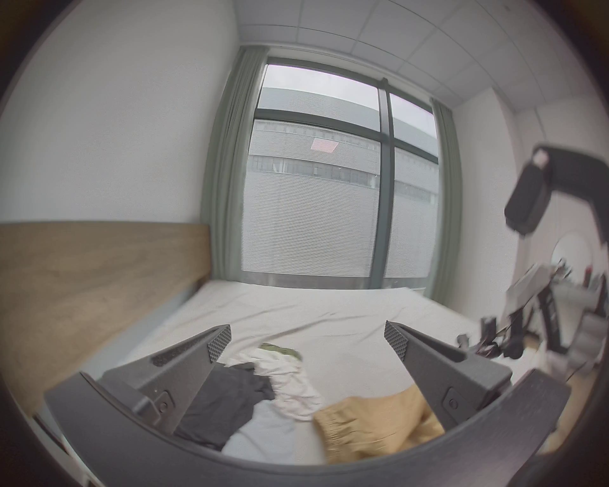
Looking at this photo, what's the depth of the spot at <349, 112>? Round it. 148 cm
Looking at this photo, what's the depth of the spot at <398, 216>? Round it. 162 cm
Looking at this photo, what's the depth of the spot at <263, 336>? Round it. 68 cm
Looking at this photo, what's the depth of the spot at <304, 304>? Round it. 109 cm
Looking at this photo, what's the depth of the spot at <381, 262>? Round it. 158 cm
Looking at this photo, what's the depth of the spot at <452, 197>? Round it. 153 cm
